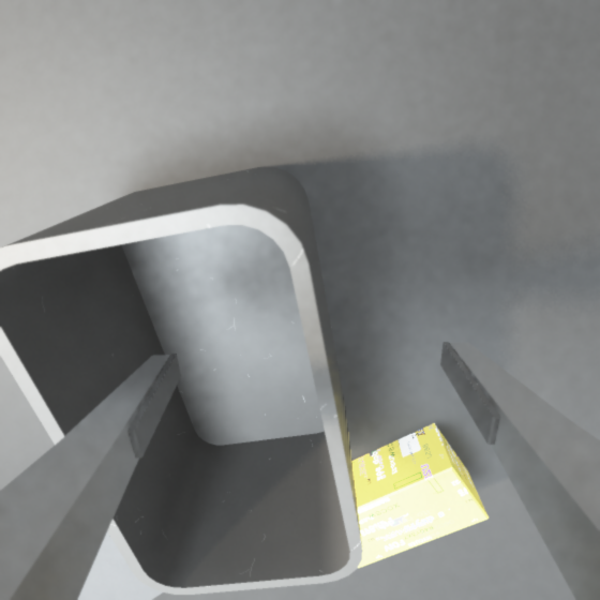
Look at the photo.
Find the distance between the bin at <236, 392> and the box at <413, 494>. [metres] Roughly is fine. 0.10 m.
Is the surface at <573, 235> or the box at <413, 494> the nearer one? The surface at <573, 235>.
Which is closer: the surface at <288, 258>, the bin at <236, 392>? The surface at <288, 258>.
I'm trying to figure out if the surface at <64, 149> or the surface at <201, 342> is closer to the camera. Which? The surface at <64, 149>.
